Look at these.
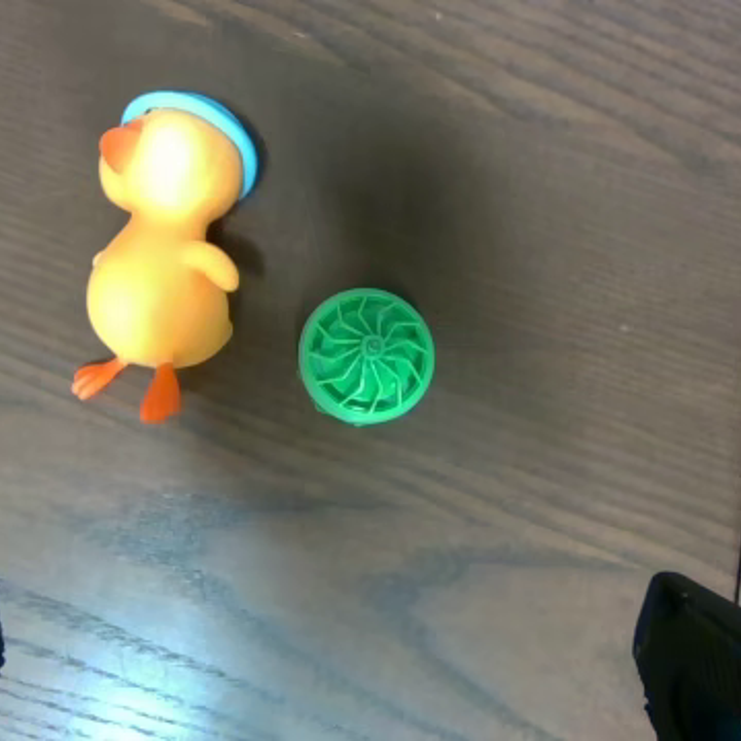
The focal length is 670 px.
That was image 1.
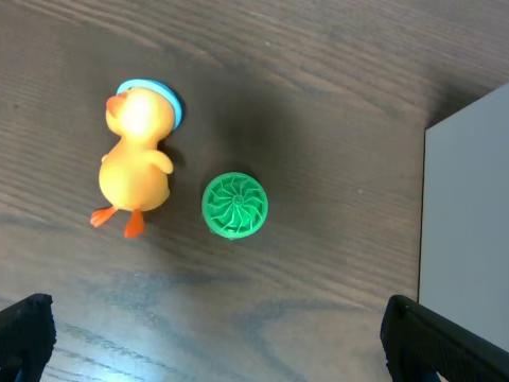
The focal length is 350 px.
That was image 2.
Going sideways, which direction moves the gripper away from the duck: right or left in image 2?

right

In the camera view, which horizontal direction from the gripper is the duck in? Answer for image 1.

left

